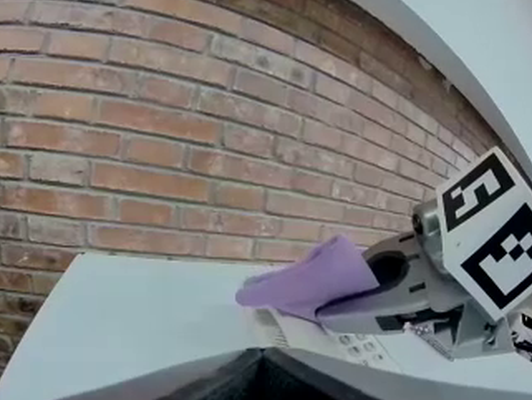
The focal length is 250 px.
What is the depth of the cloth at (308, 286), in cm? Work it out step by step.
Real span ~ 9.8 cm
Opposite edges: (265, 308), (365, 259)
Span in pixels = sqrt((365 - 265)**2 + (308 - 259)**2) = 111 px
Distance = focal length * real span / span in pixels = 250 * 9.8 / 111 = 22.1 cm
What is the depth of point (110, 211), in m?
0.445
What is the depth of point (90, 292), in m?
0.330
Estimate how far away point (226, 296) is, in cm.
42.8
